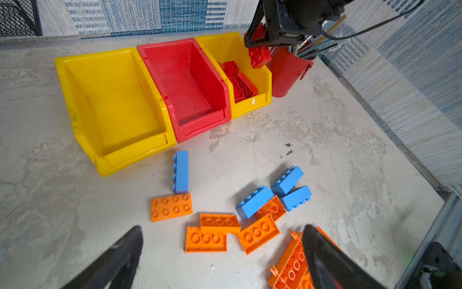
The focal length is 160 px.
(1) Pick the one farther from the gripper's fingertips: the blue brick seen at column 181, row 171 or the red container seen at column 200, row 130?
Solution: The red container.
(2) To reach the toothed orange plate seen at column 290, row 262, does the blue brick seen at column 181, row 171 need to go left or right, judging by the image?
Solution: Right.
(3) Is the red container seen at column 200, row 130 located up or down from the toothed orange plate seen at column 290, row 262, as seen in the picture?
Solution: Up.
